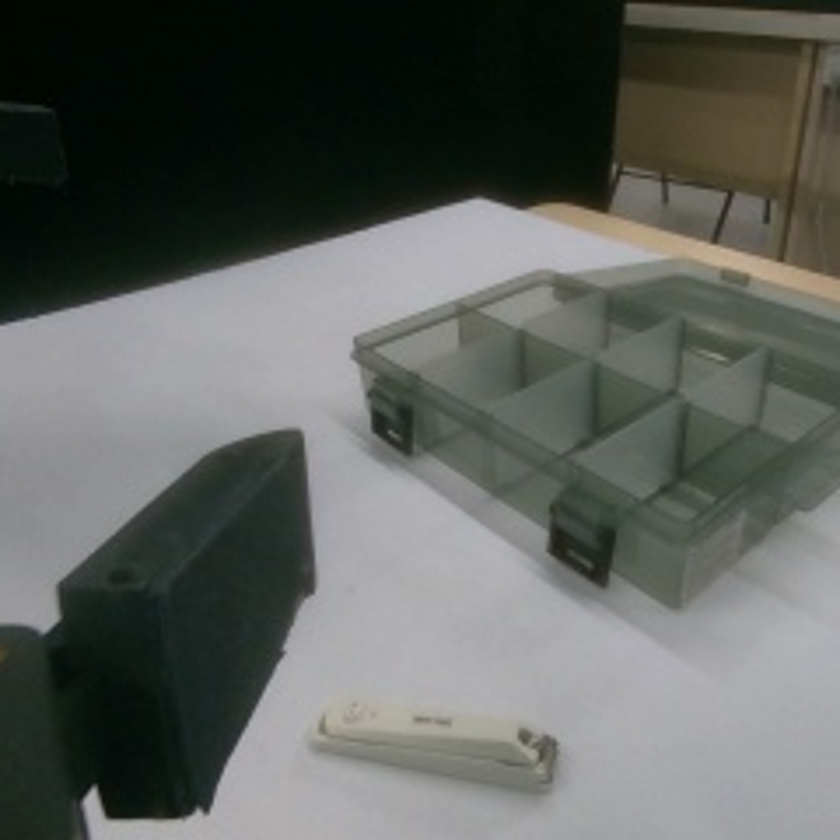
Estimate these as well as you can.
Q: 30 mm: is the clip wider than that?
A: no
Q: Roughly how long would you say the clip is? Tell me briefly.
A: Taking its longest dimension, the clip measures about 69 mm.
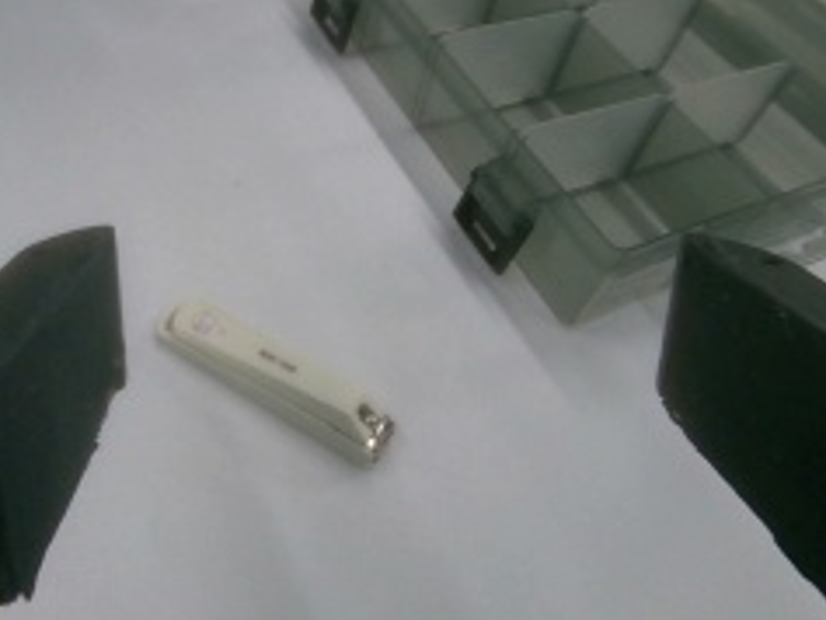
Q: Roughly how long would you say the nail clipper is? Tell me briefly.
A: Taking its longest dimension, the nail clipper measures about 69 mm.
